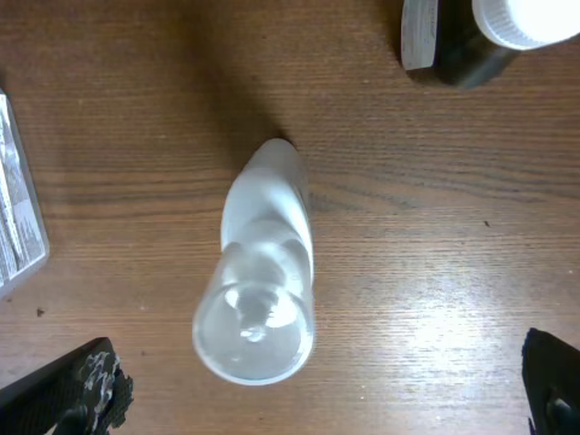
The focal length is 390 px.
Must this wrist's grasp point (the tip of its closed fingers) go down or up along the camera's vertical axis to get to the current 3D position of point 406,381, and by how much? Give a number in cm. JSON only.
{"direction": "down", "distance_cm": 8.0}

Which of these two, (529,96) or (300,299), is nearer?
(300,299)

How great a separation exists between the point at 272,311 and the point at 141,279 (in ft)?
0.565

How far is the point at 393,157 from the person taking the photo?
0.221 meters

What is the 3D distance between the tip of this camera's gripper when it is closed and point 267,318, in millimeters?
15

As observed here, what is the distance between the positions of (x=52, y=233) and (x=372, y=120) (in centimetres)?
20.2

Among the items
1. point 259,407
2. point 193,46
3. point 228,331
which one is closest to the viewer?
point 228,331

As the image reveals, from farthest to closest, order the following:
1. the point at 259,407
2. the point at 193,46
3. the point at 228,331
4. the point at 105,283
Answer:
the point at 259,407 → the point at 105,283 → the point at 193,46 → the point at 228,331

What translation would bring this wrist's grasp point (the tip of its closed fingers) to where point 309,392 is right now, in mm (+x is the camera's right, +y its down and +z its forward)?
(11, 88, 180)

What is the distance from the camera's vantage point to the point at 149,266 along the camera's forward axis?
24.7 cm

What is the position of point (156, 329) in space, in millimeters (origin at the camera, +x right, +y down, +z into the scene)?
(-88, 74, 262)

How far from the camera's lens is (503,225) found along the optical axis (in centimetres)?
23.1

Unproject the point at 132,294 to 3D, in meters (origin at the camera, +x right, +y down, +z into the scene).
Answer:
(-0.100, 0.049, 0.254)

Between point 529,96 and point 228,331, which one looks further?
point 529,96

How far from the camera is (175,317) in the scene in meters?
0.259

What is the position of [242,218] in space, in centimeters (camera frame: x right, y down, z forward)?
(-1.6, 0.0, 13.0)

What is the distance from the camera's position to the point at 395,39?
7.90 inches

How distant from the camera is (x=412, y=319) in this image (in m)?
0.254

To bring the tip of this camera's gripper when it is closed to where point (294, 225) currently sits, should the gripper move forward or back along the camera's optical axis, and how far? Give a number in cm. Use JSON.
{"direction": "forward", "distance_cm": 3.5}

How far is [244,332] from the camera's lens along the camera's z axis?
0.342 feet

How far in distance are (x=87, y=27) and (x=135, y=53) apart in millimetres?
27

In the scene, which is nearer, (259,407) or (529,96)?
(529,96)

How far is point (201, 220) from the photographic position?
0.237m

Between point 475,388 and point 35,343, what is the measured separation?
0.996 feet

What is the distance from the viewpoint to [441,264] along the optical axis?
9.47 inches

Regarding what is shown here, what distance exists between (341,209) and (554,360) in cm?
16.1

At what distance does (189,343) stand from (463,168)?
206 millimetres
